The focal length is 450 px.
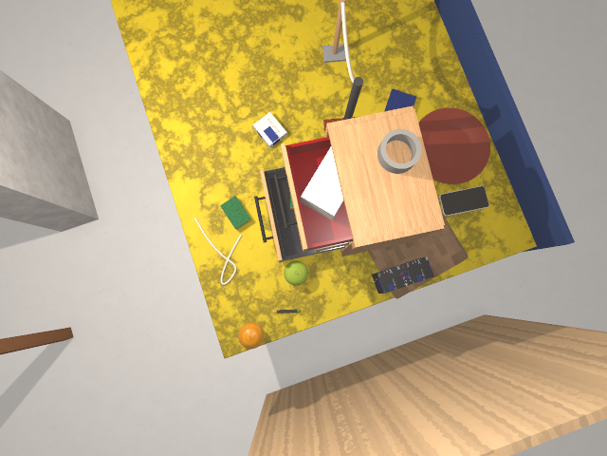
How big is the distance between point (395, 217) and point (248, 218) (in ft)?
1.688

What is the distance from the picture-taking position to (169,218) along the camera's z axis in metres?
2.217

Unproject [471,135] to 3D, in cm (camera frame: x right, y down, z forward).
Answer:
(56.9, -31.2, 152.2)

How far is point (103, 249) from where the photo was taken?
2194mm

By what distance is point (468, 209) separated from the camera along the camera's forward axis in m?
1.487

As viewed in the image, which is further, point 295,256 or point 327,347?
point 327,347

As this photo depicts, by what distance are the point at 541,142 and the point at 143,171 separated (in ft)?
6.597

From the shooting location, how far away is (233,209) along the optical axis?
1.458m

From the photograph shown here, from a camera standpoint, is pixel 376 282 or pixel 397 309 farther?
pixel 397 309

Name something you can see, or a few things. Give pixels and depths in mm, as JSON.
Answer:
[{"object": "box", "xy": [269, 129], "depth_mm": 1495}, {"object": "plate", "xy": [454, 144], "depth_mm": 1520}]

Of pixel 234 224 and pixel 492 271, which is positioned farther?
pixel 492 271

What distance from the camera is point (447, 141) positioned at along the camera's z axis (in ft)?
4.993

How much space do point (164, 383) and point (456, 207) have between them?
1538 millimetres

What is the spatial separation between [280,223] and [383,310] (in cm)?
93.9

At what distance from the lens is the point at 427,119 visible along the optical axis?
4.984ft

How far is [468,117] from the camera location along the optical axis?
152.2 centimetres

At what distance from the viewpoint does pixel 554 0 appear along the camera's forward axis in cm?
239.6

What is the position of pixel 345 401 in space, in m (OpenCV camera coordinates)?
(0.144, 0.592, 1.542)
